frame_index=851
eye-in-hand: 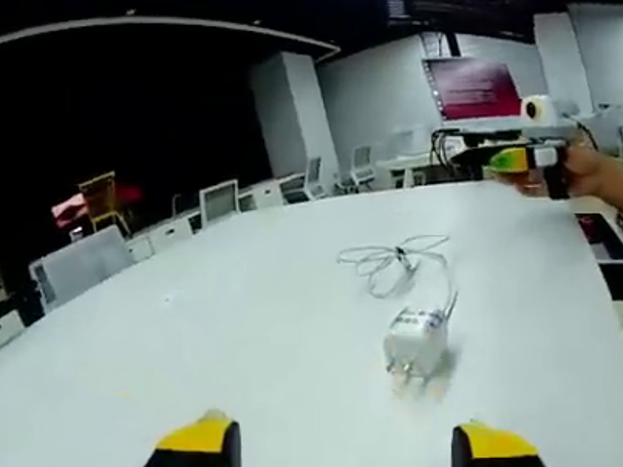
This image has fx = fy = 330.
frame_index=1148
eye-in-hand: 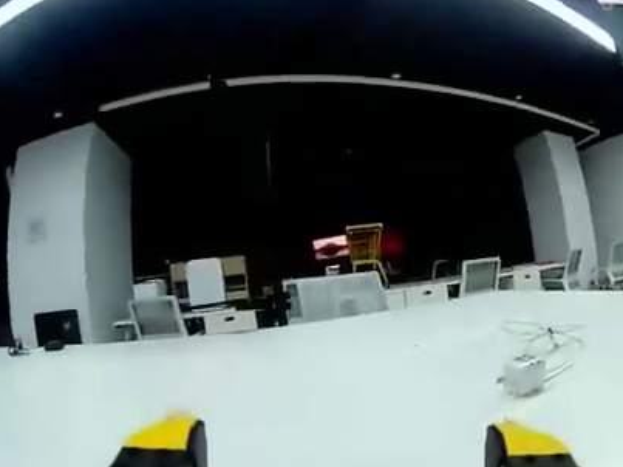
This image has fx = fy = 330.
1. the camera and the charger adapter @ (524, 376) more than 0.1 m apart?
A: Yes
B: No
A: Yes
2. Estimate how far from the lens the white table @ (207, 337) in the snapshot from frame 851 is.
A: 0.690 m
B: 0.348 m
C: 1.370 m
B: 0.348 m
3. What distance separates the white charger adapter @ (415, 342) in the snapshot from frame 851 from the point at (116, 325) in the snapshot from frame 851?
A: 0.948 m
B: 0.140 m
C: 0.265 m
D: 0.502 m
D: 0.502 m
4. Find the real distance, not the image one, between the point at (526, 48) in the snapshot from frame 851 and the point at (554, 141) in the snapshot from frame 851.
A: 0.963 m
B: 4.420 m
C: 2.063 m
B: 4.420 m
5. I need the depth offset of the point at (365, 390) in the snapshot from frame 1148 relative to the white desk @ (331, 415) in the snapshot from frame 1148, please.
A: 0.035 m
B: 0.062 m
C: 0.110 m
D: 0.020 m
B: 0.062 m
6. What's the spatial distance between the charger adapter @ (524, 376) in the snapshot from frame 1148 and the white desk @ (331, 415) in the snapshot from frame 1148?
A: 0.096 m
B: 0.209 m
B: 0.209 m
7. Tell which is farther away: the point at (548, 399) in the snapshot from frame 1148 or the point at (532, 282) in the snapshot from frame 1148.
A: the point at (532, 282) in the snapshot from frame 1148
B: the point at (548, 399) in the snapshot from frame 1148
A: the point at (532, 282) in the snapshot from frame 1148
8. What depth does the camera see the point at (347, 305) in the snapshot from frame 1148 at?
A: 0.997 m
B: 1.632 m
B: 1.632 m
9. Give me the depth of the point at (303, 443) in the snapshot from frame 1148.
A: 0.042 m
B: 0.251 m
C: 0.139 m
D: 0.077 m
B: 0.251 m
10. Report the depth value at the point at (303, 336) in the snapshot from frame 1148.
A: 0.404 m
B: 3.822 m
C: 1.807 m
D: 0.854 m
D: 0.854 m
